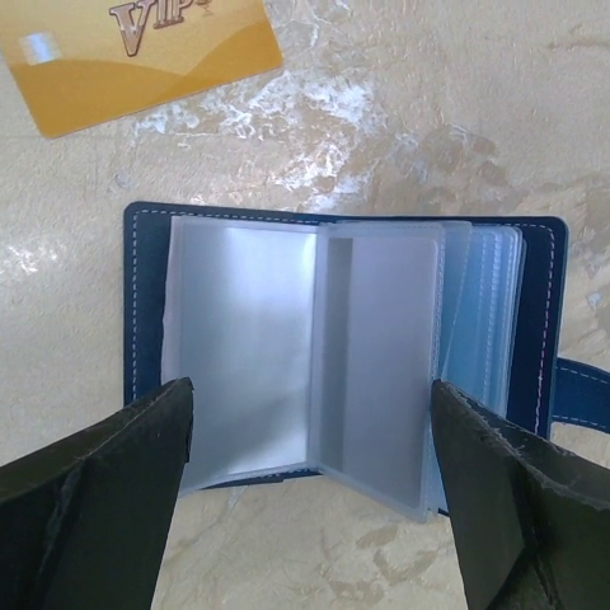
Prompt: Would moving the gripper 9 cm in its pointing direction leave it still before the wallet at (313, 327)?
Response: No.

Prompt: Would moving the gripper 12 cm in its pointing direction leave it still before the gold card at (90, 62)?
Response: No.

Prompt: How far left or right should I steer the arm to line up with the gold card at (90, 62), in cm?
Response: Left: 7.2 cm.

